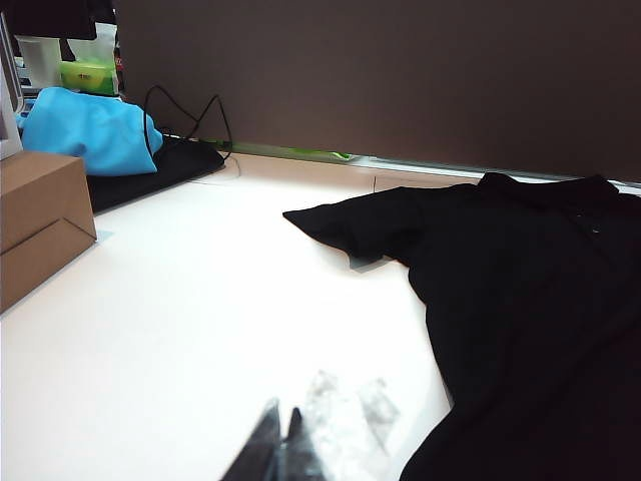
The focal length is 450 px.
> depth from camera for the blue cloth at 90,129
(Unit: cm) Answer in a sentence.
From the viewpoint of this photo, the blue cloth at 90,129 is 54.7 cm away.
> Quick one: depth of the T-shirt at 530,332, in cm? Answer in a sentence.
The camera is separated from the T-shirt at 530,332 by 36.3 cm.
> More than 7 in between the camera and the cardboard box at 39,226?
Yes.
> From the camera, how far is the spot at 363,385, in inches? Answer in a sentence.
The spot at 363,385 sits 12.6 in from the camera.
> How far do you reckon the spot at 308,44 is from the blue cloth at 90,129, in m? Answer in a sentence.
Going straight from the spot at 308,44 to the blue cloth at 90,129 covers 0.319 m.
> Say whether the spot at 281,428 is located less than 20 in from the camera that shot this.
Yes.
